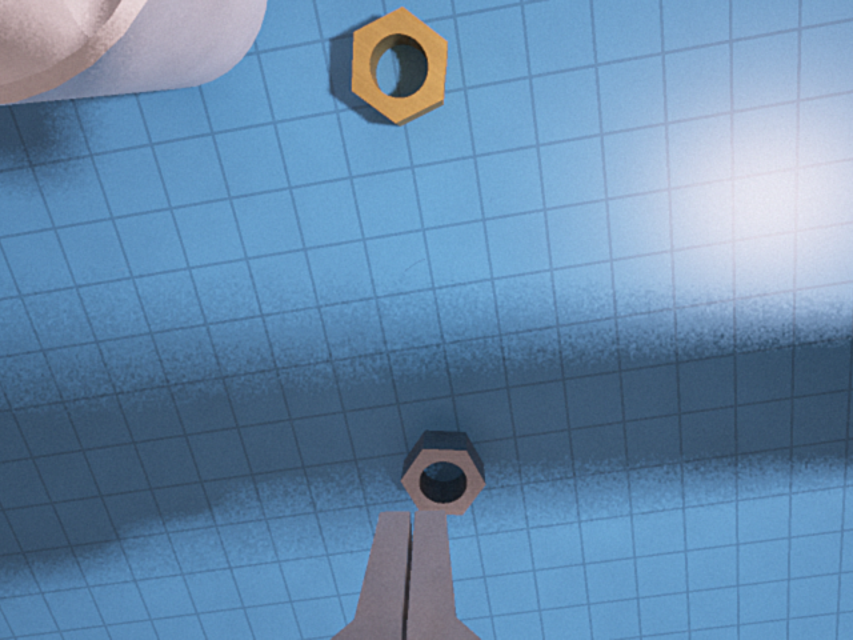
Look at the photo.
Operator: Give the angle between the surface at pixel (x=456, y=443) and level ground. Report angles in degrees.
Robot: About 89 degrees
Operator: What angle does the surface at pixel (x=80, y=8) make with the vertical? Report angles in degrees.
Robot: About 90 degrees
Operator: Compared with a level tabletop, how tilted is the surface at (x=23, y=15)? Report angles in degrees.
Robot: About 80 degrees
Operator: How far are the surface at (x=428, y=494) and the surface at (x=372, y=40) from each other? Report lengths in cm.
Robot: About 14.5 cm
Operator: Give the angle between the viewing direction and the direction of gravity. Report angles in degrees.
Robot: About 16 degrees
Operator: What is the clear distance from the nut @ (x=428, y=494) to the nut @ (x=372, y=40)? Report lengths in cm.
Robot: About 10.4 cm
